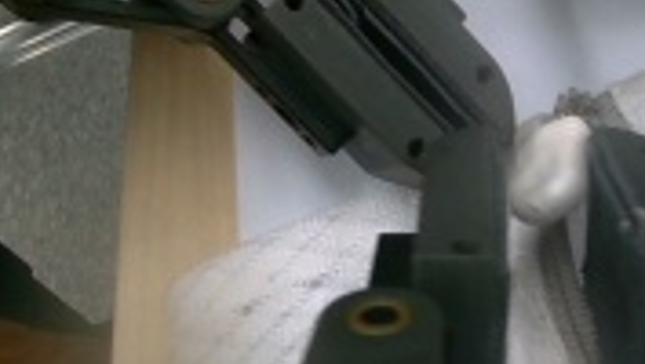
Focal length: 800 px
1. Which is nearer to us in this shot, the spot at pixel (256,329) or the spot at pixel (92,34)? Answer in a sentence.
Of the spot at pixel (256,329) and the spot at pixel (92,34), nearest the camera position is the spot at pixel (256,329).
2. Depth estimate for the spot at pixel (198,194), please. Answer in a sentence.
The distance between the lens and the spot at pixel (198,194) is 0.183 m.
3. What depth would a depth sensor at the camera report for the spot at pixel (453,70)? Answer in a sentence.
From where the picture was taken, the spot at pixel (453,70) is about 0.119 m away.
4. ok so the spot at pixel (479,12) and the spot at pixel (45,249), which one is further away from the camera in this shot
Answer in a sentence.
Between the spot at pixel (479,12) and the spot at pixel (45,249), the one lying at greater depth is the spot at pixel (45,249).
5. how far away is the spot at pixel (20,285) from the camera in this shot
Answer in a sentence.
The spot at pixel (20,285) sits 0.419 m from the camera.
